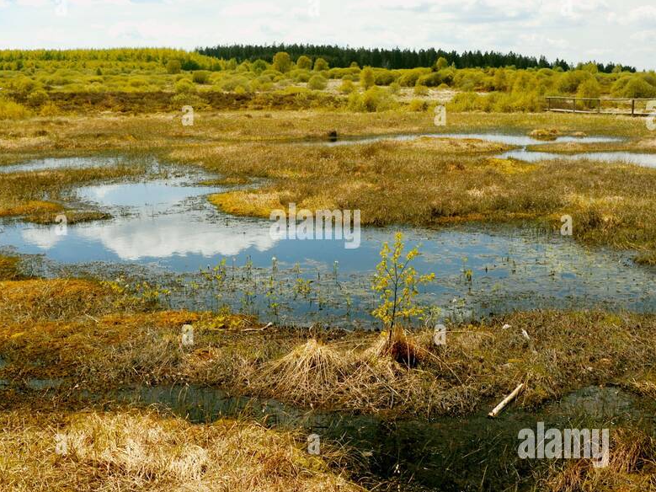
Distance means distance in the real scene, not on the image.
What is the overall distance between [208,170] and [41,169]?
8091 mm

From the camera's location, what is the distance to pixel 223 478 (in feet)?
23.0

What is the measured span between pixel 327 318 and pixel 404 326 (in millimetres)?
1570

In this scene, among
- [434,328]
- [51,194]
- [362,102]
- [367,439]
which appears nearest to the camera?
[367,439]

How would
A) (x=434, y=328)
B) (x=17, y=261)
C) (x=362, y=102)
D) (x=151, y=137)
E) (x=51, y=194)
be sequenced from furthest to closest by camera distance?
(x=362, y=102), (x=151, y=137), (x=51, y=194), (x=17, y=261), (x=434, y=328)

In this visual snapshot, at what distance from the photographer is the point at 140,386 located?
9967 millimetres

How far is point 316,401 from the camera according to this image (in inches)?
371

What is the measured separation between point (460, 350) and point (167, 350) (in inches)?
180

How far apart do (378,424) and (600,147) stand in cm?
3753

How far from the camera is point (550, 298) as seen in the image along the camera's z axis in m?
13.9

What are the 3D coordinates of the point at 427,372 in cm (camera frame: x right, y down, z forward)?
(141, 180, 989)

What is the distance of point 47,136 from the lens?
48563mm

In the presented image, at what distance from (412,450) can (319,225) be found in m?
13.9

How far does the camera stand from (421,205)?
912 inches

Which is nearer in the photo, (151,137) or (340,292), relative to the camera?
(340,292)

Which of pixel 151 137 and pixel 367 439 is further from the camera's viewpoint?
pixel 151 137

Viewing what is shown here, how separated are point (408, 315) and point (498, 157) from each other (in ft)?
84.0

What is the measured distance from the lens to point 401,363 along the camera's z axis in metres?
9.99

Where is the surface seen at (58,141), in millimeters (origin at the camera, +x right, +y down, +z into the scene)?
(-17974, -6979, 46418)

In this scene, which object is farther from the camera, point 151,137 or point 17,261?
point 151,137

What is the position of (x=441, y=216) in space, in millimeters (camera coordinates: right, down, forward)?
(3633, -923, 22452)

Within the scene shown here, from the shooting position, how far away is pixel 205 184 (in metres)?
29.9

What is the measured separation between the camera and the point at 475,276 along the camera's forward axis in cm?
1556
